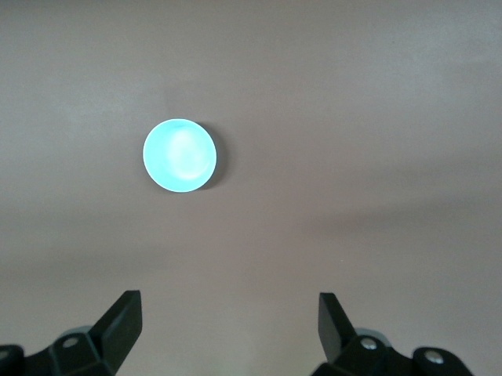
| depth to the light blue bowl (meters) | 0.528 |
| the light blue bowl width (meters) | 0.123 |
